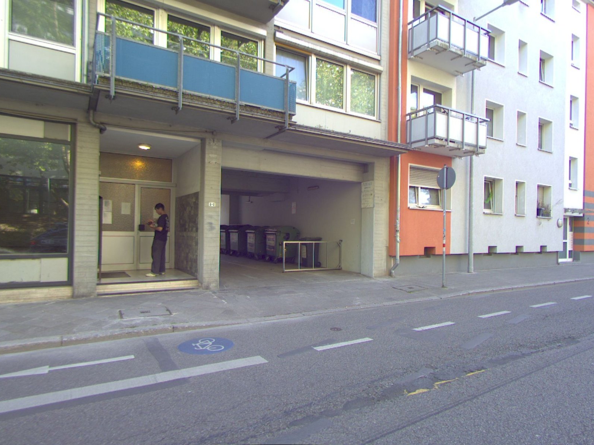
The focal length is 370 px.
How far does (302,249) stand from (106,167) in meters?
6.88

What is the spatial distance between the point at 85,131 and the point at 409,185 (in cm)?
961

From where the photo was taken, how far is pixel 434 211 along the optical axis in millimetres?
12381

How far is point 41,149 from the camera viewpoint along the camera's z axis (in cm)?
769

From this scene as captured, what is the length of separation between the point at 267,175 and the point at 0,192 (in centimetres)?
1330

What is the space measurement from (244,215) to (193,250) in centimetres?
1072

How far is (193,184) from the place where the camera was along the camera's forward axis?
869 cm

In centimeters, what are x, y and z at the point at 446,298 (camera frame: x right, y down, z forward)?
(341, 168, 848)

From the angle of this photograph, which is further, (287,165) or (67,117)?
(287,165)

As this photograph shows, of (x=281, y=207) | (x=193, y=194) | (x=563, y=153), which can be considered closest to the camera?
(x=193, y=194)

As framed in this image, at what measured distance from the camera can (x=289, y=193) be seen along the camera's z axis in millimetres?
15483

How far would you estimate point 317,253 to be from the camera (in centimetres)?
1367

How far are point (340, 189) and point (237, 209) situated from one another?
8992 millimetres

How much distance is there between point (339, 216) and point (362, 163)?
198cm

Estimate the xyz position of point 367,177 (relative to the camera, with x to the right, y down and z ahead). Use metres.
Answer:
(2.15, -1.33, 11.30)

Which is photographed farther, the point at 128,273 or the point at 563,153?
the point at 563,153

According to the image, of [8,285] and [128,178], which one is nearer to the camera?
[8,285]

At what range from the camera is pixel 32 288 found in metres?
6.61

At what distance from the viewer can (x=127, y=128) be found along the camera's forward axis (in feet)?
25.1

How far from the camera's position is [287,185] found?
15.5 m

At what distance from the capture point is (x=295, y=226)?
48.9 ft

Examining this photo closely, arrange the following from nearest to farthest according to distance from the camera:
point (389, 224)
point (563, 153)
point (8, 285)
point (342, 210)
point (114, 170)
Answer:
point (8, 285) < point (114, 170) < point (389, 224) < point (342, 210) < point (563, 153)

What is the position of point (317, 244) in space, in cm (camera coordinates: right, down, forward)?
(77, 78, 1366)
